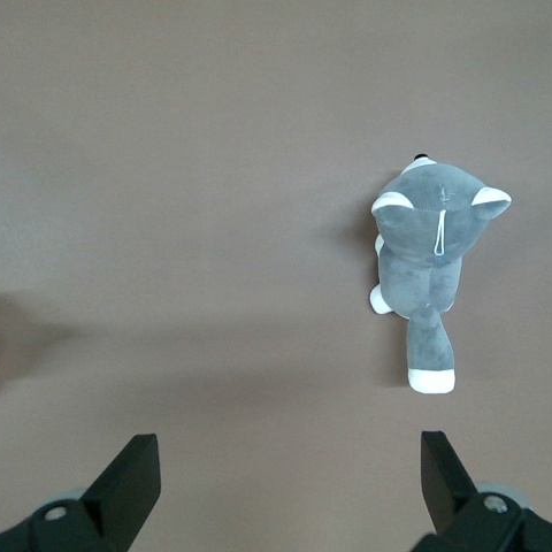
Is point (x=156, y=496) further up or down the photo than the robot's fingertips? down
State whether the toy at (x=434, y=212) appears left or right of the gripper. right
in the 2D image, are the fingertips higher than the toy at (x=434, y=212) no
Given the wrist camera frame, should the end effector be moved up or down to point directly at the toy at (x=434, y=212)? up
